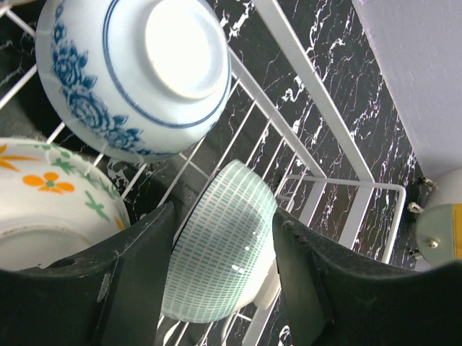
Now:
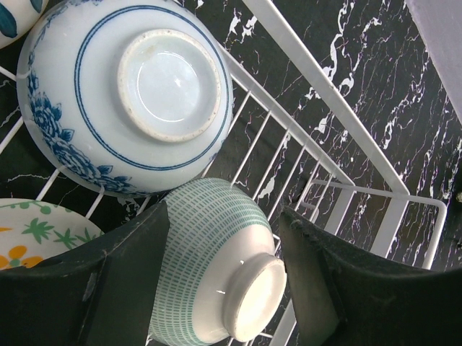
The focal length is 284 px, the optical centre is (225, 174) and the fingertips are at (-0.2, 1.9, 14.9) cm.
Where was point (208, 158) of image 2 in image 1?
[208, 125]
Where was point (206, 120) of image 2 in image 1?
[214, 83]
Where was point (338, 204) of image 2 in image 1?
[308, 202]
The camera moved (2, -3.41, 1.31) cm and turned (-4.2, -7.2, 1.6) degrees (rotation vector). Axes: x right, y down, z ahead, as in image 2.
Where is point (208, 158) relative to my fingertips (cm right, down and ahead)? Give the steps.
Match in image 1: (208, 125)
Lens distortion: small
With the camera's turn undone = (208, 125) rotated by (4.2, 7.2, -1.6) degrees = (242, 103)
Disparity in y = 103 - 158 = -55 px
Pixels from centre = 103 - 174 = -71 px
Depth = (focal length × move down - pixels from centre × move ahead) / disparity = (284 × (-3.41) - (-71) × 1.31) / (-55) = (-968.44 - (-93.01)) / (-55) = -875.43 / (-55) = 15.9 cm
Right of the camera = (x - centre x) × depth / focal length = (208 - 225) × 15.9 / 284 = -1.0 cm
Down from the camera = (y - centre y) × depth / focal length = (158 - 174) × 15.9 / 284 = -0.9 cm
Offset = (right, down, depth) - fingertips = (-1.0, -0.9, 15.9) - (-0.2, 1.9, 14.9) = (-0.8, -2.8, 1.0) cm
If I closed now, would that point be between the fingertips? no
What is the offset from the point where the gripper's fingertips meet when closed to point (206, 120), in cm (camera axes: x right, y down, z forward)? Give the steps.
Match in image 1: (214, 83)
Lens distortion: small
With the camera's turn undone = (214, 83) rotated by (4.2, 7.2, -1.6) degrees = (247, 59)
Disparity in y = 59 - 120 = -61 px
Pixels from centre = 59 - 174 = -115 px
Depth = (focal length × move down - pixels from centre × move ahead) / disparity = (284 × (-3.41) - (-115) × 1.31) / (-61) = (-968.44 - (-150.65)) / (-61) = -817.79 / (-61) = 13.4 cm
Right of the camera = (x - centre x) × depth / focal length = (206 - 225) × 13.4 / 284 = -0.9 cm
Down from the camera = (y - centre y) × depth / focal length = (120 - 174) × 13.4 / 284 = -2.5 cm
Offset = (right, down, depth) - fingertips = (-0.9, -2.5, 13.4) - (-0.2, 1.9, 14.9) = (-0.7, -4.4, -1.5) cm
If I closed now, would that point be between the fingertips? no
